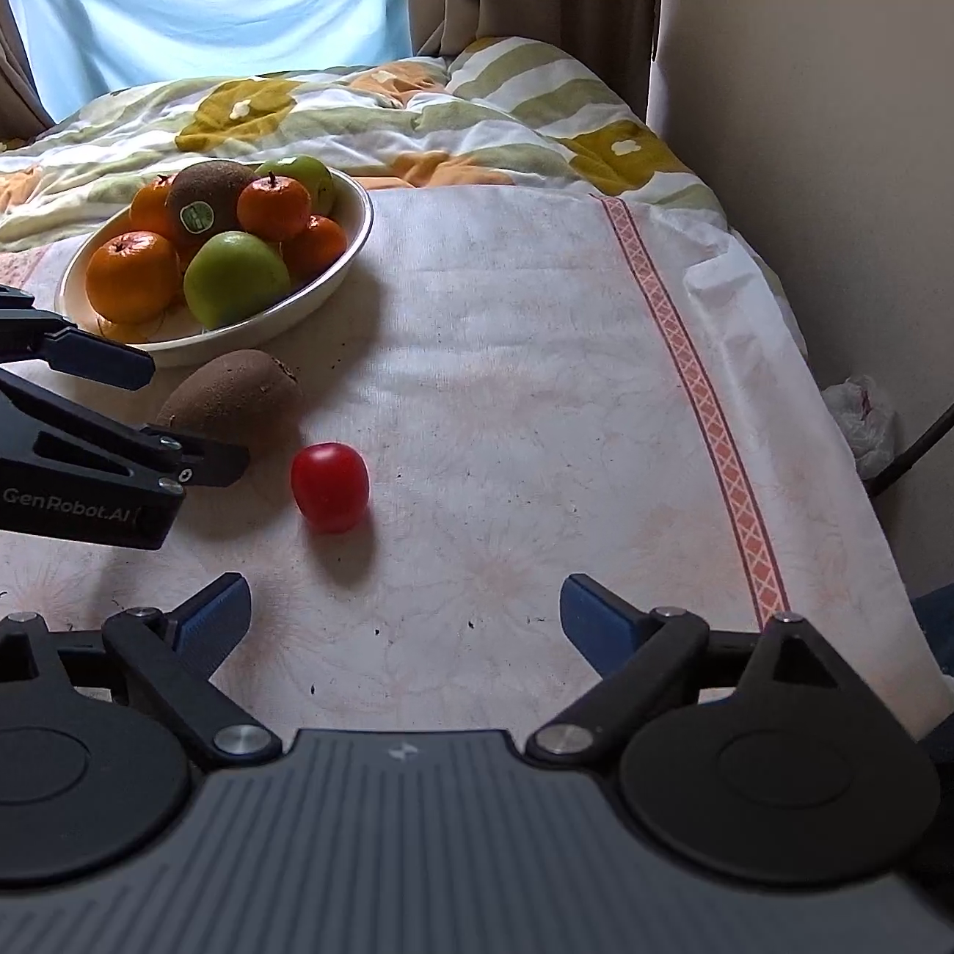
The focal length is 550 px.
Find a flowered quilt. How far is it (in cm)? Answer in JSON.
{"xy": [321, 111], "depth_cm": 77.6}
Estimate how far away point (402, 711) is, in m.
0.174
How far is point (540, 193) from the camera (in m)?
0.362
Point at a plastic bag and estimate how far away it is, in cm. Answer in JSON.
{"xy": [863, 420], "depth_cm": 54.2}
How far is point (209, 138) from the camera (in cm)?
83.7
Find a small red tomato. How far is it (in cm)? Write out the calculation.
Position in the image: (330, 485)
Opposite edges: (321, 443), (340, 534)
Apparent size = sqrt((340 - 321)**2 + (534 - 443)**2) = 93 px
Real size ~ 3.6 cm
Distance = focal length * real size / apparent size = 550 * 3.6 / 93 = 21.3 cm
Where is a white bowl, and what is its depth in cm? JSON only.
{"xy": [354, 242], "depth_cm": 27.5}
